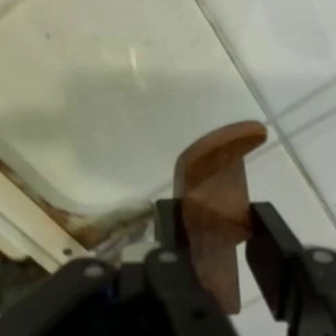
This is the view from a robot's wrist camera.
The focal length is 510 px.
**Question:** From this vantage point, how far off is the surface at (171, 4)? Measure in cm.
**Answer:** 20.5cm

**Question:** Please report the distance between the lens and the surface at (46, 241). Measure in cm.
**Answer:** 21.9cm

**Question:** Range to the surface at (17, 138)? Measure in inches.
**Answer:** 8.8in

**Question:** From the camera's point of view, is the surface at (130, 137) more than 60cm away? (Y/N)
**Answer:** N

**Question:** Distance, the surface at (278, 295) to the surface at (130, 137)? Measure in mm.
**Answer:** 111mm

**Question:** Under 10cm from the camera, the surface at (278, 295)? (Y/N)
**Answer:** N

